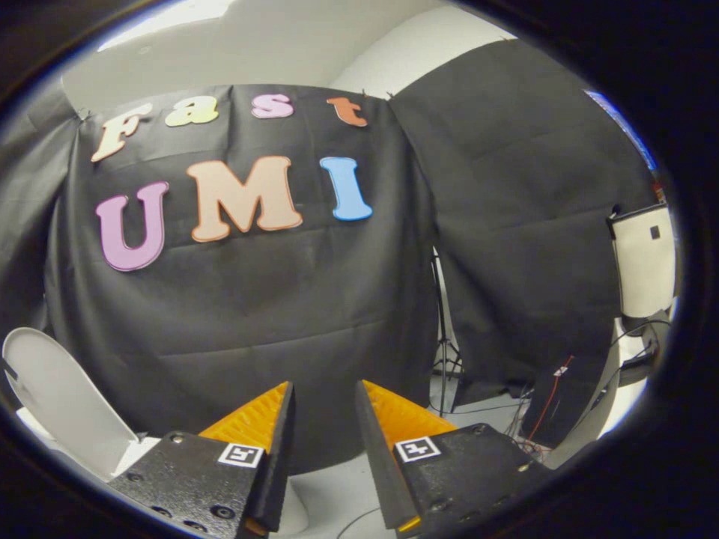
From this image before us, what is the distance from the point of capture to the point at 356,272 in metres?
0.821

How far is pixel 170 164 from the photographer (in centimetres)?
54.7

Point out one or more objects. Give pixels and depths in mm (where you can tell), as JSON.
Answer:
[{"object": "black cloth wall", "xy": [238, 321], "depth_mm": 632}, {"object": "toilet lid", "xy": [66, 397]}]

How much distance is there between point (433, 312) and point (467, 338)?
10.92 inches

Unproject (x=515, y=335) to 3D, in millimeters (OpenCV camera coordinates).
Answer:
(726, 331, 887)

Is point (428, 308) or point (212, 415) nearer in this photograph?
point (212, 415)

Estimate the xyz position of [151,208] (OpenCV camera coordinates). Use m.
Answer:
(-0.644, -0.234, 0.524)

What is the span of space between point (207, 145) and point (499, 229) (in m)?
1.154

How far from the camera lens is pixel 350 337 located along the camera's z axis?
0.787m

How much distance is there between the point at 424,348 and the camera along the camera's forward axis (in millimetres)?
1075

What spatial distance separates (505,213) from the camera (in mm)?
799

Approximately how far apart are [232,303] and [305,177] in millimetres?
540

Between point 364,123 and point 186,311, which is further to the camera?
point 364,123

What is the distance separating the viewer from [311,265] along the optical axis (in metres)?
0.760

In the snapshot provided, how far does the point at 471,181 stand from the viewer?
0.879 metres

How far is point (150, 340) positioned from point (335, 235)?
734 millimetres

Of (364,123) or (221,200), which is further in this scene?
(364,123)

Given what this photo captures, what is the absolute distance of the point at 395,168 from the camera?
0.944 meters
